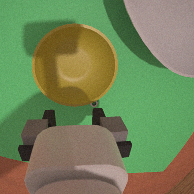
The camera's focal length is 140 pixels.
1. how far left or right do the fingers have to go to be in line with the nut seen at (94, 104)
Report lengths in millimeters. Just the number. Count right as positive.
29
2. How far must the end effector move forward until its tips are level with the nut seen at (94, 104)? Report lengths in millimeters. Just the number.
43
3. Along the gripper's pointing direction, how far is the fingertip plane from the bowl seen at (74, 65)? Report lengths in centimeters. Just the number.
4.0
